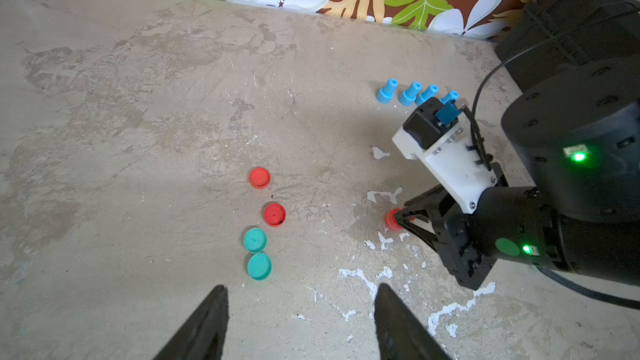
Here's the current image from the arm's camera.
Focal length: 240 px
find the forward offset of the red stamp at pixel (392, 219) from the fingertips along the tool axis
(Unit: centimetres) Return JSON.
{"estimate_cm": 18.6}
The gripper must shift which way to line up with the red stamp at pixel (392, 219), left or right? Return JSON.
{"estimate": "right"}
